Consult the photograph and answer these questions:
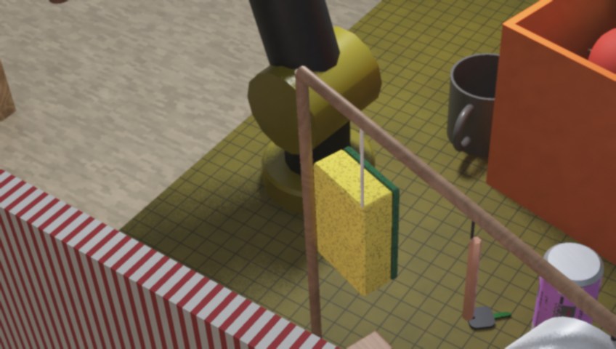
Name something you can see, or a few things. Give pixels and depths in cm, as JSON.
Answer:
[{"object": "key", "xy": [485, 318], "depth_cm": 100.2}]

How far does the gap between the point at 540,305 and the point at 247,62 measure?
1598mm

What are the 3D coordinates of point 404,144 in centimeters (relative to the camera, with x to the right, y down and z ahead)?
(11.8, -3.7, 121.3)

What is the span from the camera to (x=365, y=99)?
1080 mm

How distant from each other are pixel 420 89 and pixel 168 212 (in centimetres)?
37.5

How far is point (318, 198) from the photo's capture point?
766 millimetres

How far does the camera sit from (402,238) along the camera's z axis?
109.5 cm

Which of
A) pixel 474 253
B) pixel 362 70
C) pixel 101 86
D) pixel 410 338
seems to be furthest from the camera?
pixel 101 86

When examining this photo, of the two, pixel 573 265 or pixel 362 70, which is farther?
pixel 362 70

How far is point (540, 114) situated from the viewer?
1029 millimetres

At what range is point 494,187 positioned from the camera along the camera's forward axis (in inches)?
45.17

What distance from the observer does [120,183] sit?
2.11 metres

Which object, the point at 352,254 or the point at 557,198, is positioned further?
the point at 557,198

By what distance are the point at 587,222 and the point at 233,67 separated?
1.46 metres

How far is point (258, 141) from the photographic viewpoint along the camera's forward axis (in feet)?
4.03

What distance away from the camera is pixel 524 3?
1.43 m

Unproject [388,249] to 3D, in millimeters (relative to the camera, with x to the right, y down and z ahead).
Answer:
(62, 57, 759)

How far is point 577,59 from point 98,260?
624 millimetres
